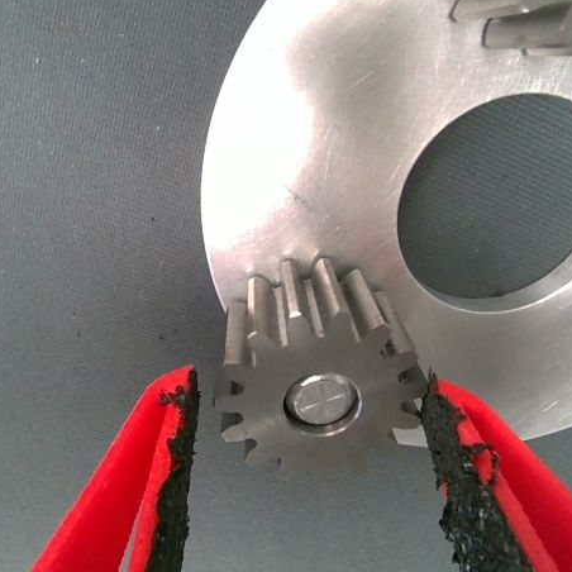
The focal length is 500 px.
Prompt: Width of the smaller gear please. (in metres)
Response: About 0.037 m.

